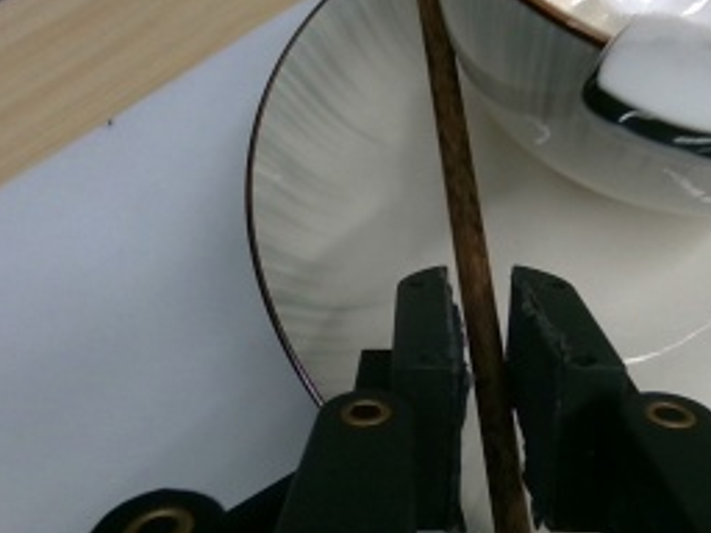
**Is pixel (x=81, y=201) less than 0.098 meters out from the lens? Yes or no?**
no

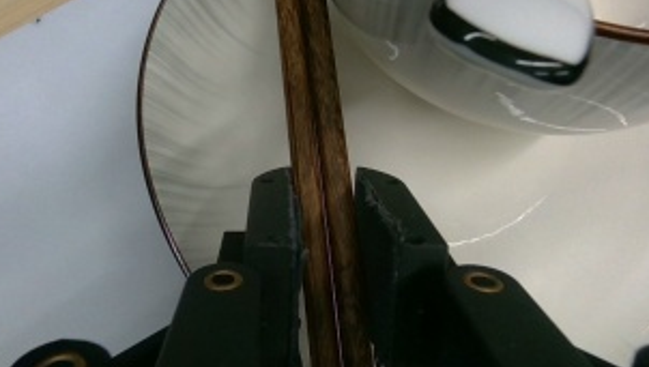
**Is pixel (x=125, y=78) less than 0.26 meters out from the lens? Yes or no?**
yes

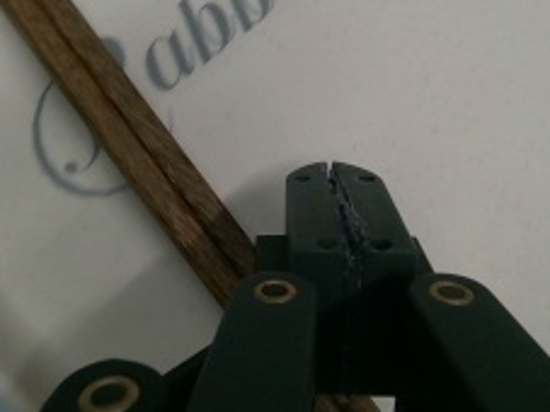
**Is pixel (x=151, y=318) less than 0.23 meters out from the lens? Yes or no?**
yes

